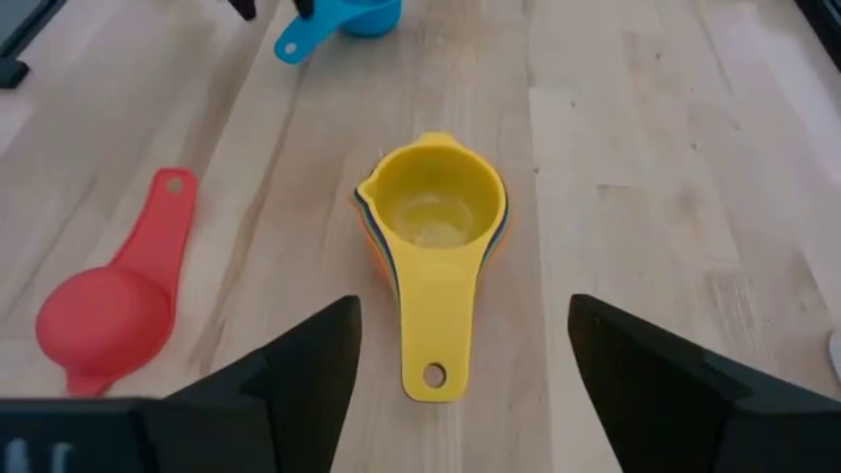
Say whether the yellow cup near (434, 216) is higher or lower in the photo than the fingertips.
Higher.
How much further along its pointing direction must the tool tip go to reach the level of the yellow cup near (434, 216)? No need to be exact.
Approximately 0.15 metres.
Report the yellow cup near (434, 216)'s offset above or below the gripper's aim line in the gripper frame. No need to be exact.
0.02 metres down.
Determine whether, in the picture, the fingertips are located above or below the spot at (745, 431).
Above.
